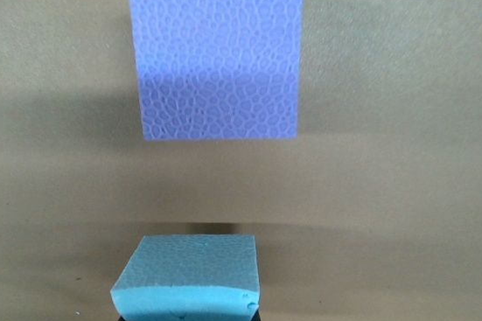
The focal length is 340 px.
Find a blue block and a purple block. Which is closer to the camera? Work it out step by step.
Blue block: pixel (187, 275), depth ≈ 14.3 cm
Purple block: pixel (217, 65), depth ≈ 12.2 cm
Comparison: 12.2 < 14.3
Closer to the camera: purple block
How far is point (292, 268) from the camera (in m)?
0.209
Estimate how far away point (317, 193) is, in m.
0.191
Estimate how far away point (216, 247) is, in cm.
16.7
